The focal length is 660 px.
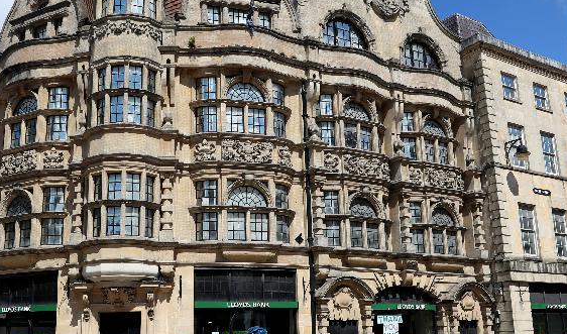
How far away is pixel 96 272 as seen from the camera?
2250 centimetres

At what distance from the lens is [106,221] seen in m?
23.3

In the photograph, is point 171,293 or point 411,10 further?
point 411,10

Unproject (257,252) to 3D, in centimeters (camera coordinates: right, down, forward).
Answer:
(-97, 319, 2450)

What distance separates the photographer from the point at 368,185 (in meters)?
27.9

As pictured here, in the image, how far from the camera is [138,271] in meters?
22.7

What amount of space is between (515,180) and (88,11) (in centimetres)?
2060

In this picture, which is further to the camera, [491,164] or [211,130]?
[491,164]

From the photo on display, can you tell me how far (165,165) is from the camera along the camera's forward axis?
24.6 m

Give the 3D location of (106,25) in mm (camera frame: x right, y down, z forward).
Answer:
(-6824, -5433, 25323)

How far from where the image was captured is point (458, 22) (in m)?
36.5

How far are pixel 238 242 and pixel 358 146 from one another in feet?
24.1

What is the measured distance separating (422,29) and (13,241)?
20.9 m

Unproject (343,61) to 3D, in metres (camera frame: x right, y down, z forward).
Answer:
(2.52, -4.50, 28.66)

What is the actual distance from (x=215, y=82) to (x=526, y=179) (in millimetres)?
15789

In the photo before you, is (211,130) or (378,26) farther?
(378,26)

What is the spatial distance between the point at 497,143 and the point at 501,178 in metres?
1.72

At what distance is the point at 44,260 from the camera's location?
24142 mm

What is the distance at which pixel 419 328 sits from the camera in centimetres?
2808

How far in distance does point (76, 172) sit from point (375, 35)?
1481 centimetres

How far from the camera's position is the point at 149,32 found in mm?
25661
